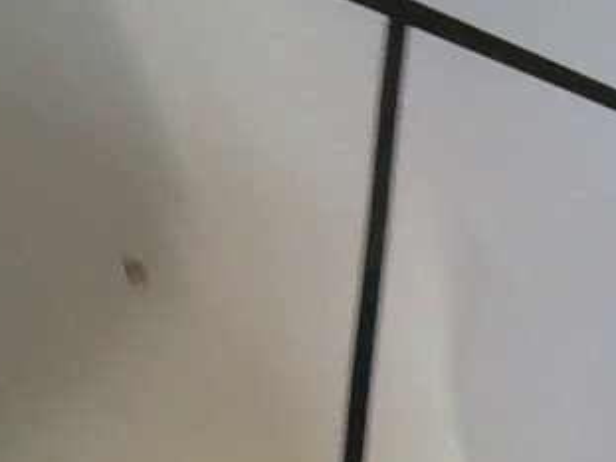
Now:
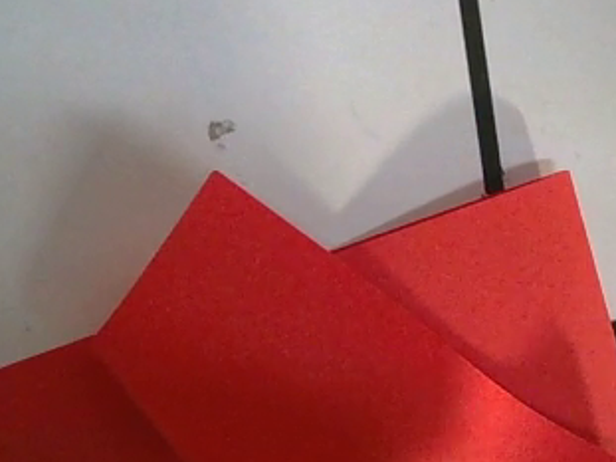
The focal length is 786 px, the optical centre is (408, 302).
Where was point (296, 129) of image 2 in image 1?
out of view
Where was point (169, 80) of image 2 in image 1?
[608, 455]
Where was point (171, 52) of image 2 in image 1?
[612, 437]
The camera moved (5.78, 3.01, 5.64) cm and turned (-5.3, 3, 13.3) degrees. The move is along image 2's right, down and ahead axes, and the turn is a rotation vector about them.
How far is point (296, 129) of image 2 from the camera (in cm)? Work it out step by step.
Match in image 1: out of view, so can't triangulate
Depth by eye ≈ 9.4 cm
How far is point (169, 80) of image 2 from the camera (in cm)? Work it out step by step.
Match in image 1: (608, 455)
Lens distortion: small
Without the rotation = (608, 455) rotated by (5.3, -3, -13.3) degrees = (584, 336)
Shift in x = 584 - 169 = 415 px
Pixels from centre = 584 - 408 = 176 px
Depth = (focal length × move right - pixels from centre × move ahead) / shift = (786 × 5.78 - 176 × 5.64) / 415 = (4543.08 - 992.64) / 415 = 3550.44 / 415 = 8.6 cm
